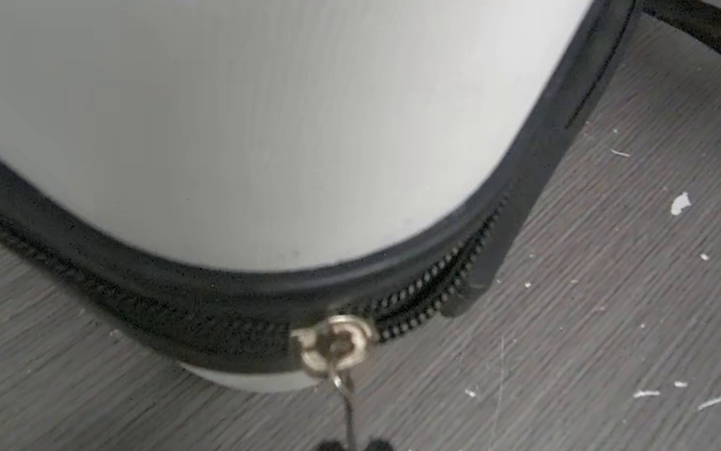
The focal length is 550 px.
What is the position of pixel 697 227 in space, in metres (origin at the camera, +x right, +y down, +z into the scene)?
(0.139, -0.001, 0.234)

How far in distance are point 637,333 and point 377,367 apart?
98 mm

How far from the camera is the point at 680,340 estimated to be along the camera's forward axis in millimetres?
212

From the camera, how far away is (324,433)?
0.186 m

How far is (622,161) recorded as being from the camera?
0.245 m

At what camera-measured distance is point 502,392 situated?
0.197 meters

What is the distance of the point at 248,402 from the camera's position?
0.615 ft

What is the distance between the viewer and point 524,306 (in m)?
0.211

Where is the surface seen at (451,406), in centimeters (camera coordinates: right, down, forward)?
(3.0, 5.6, 19.4)

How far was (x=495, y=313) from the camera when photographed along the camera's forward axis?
0.687ft

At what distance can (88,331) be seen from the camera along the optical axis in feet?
0.629

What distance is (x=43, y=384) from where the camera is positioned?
0.602ft

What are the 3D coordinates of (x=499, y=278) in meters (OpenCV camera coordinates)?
(0.053, 0.018, 0.216)
